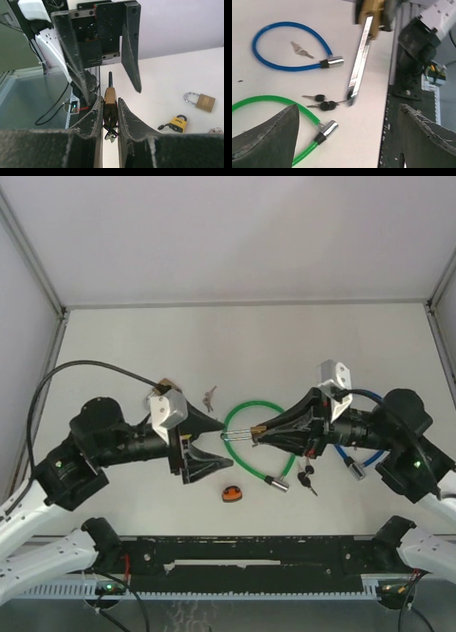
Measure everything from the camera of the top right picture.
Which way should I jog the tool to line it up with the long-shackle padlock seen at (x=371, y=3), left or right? right
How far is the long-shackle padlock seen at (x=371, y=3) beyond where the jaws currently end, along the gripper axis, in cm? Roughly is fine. 4
